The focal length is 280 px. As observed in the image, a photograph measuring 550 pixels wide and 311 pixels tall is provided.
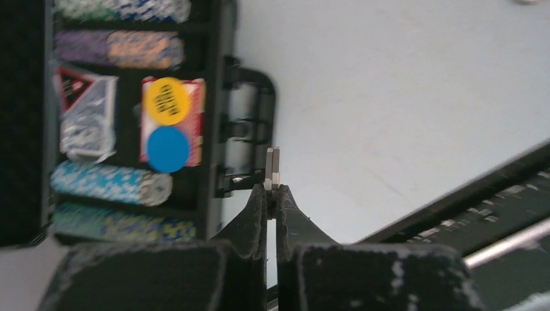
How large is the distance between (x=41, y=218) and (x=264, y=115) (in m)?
0.30

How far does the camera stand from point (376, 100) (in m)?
0.33

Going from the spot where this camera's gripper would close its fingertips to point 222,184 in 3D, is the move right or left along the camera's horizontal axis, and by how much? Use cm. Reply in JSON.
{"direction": "left", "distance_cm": 6.0}

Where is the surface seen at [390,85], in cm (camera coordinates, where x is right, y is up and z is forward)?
(13.3, 8.2, 32.3)

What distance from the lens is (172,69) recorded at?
30.8cm

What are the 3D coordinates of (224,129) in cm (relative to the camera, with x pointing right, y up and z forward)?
(-6.0, 3.1, 31.6)

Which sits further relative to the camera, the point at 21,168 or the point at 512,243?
the point at 21,168

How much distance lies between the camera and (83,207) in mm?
333

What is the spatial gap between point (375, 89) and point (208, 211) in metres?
0.24

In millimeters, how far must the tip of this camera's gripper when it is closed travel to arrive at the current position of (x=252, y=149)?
186

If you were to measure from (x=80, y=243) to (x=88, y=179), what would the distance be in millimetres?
84

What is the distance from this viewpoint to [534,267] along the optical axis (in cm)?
30.8

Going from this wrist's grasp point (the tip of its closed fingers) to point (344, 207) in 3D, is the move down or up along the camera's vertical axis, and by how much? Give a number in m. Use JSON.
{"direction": "down", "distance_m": 0.044}

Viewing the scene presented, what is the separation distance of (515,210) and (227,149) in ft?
1.10

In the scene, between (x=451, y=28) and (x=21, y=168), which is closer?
(x=451, y=28)

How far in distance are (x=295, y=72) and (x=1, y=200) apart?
0.38 metres

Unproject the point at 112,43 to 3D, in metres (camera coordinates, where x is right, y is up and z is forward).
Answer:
(-0.177, 0.122, 0.297)

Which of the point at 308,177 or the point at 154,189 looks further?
the point at 308,177

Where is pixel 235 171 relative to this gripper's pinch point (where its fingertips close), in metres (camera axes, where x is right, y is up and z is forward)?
(-0.049, 0.000, 0.190)

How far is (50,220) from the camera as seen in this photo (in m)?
0.34

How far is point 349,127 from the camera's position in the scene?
333mm

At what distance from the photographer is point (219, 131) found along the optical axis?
0.31 meters

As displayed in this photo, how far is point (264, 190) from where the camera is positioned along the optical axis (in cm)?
13.1

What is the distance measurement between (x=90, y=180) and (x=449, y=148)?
0.41m

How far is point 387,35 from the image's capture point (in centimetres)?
32.0
